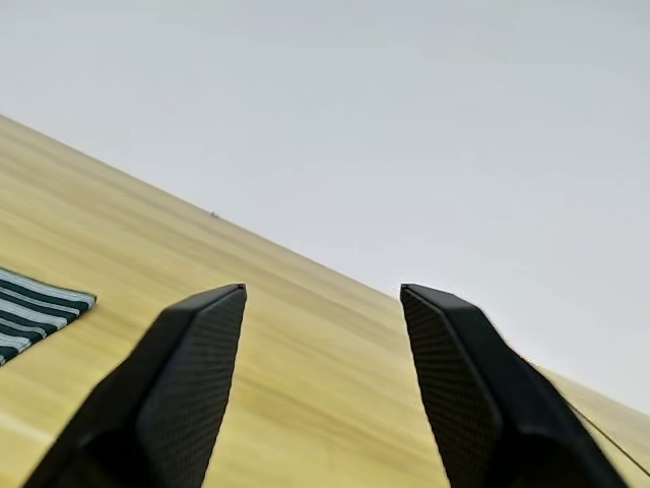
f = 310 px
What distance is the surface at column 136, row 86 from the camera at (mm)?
Around 622 millimeters
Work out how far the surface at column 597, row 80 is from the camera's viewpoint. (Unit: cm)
Around 57 centimeters
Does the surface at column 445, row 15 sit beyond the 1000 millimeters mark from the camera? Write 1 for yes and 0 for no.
0
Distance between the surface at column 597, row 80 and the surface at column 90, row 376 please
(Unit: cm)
Around 87 centimeters
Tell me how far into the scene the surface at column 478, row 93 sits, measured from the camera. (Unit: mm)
Around 582 millimeters
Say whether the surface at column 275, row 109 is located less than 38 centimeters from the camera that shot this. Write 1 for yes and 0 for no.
0
